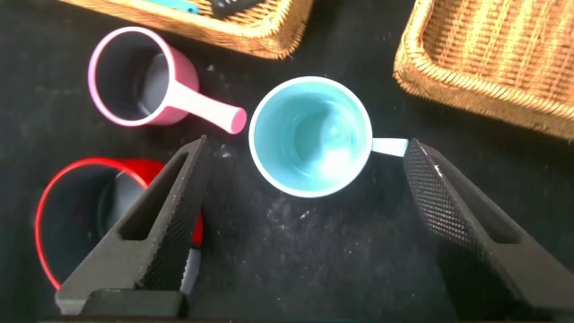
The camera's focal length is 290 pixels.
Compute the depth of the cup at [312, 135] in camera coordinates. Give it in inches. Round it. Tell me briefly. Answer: Looks like 11 inches.
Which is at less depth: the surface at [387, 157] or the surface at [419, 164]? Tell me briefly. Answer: The surface at [419, 164] is nearer the lens.
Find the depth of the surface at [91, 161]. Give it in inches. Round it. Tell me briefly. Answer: Roughly 10 inches.
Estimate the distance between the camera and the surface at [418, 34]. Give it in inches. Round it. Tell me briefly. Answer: 8 inches or so.
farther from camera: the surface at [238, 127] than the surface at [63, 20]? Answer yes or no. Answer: No.
